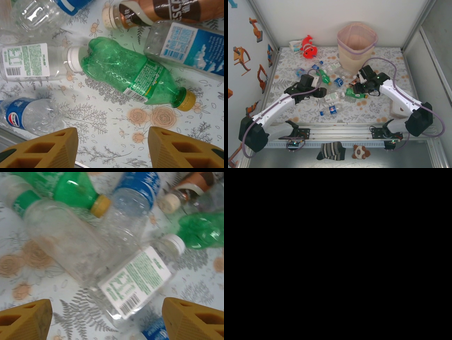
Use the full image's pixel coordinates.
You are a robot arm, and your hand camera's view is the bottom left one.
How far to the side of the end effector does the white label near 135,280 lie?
Right by 4 cm.
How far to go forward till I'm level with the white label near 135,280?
9 cm.
